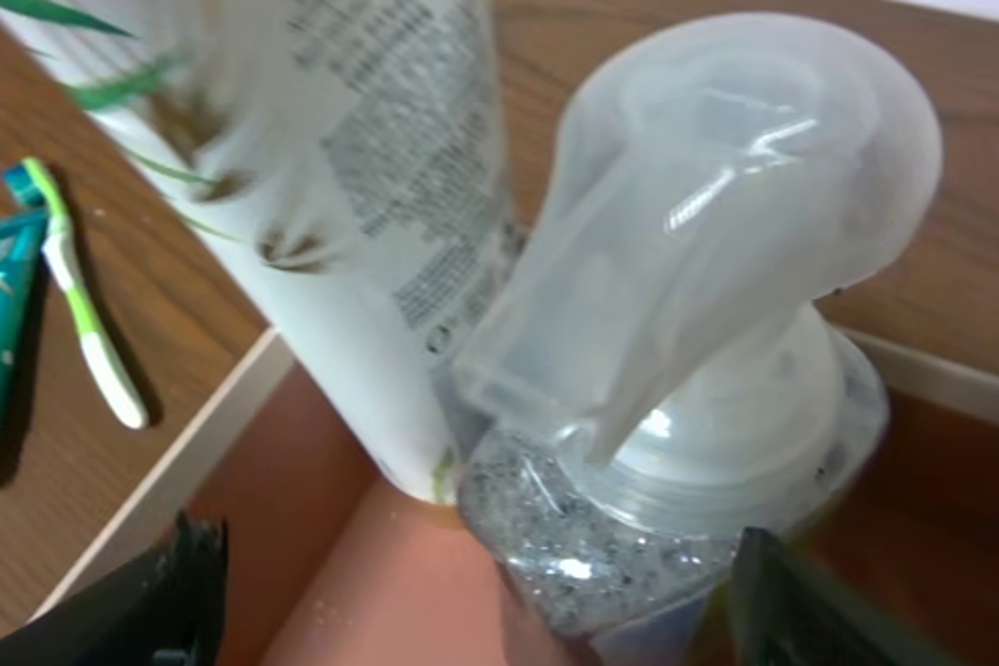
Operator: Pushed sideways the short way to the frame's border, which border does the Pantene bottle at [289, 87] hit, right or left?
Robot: left
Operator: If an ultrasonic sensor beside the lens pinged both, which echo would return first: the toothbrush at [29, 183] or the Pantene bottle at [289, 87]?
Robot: the Pantene bottle
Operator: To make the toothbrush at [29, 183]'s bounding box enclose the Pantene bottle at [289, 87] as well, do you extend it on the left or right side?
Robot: right
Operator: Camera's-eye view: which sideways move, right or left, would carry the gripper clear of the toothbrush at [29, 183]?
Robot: right
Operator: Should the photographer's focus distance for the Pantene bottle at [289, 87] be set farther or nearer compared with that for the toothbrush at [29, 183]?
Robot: nearer
